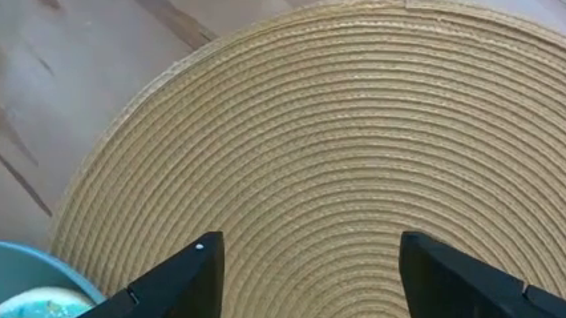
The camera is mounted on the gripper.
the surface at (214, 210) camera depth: 22 cm
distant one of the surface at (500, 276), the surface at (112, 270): the surface at (112, 270)
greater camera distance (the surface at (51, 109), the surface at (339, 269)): the surface at (51, 109)
